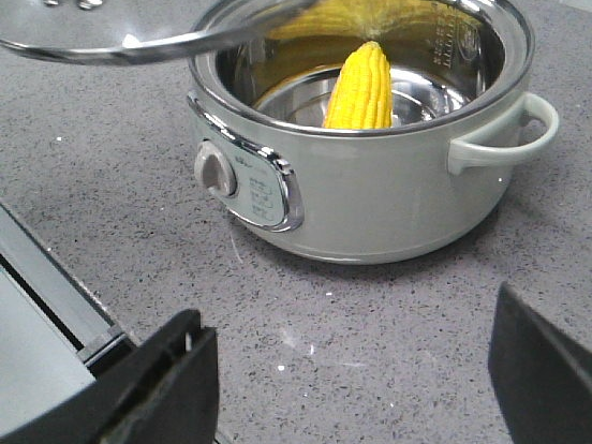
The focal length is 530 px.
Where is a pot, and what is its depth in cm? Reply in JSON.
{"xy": [365, 201], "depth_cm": 32.4}
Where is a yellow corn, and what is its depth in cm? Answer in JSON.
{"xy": [358, 88], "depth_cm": 40.3}
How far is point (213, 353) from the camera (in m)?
0.11
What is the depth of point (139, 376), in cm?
8.5
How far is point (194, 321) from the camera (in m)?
0.10
